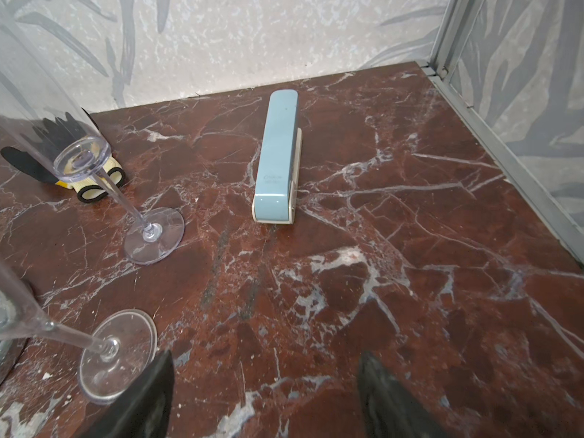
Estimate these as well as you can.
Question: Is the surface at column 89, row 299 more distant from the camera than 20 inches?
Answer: No.

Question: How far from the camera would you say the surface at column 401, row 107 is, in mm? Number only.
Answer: 369

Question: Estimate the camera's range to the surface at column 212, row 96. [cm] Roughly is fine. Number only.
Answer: 43

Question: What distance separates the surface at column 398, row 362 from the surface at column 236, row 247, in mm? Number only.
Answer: 165

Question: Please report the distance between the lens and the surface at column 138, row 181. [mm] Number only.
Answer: 316

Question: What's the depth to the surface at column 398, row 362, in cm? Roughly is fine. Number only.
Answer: 19

